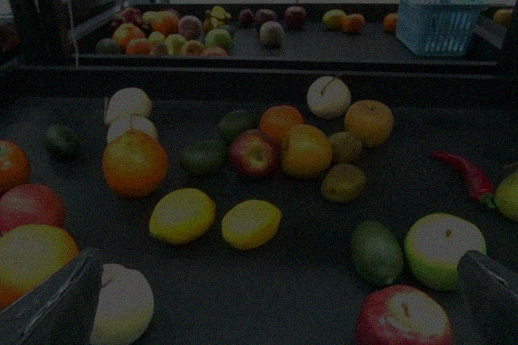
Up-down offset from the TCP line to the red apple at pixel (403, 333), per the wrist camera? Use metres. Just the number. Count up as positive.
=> -0.223
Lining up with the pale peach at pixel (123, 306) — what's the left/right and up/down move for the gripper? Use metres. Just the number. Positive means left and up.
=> (0.121, -0.236)
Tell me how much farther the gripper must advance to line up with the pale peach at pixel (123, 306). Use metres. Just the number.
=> 0.197
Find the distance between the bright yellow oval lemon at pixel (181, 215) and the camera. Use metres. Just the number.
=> 0.532
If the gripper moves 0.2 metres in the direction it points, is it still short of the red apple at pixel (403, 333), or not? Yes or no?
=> No.
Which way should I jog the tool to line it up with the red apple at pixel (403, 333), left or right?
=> right
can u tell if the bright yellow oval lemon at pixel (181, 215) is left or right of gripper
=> left
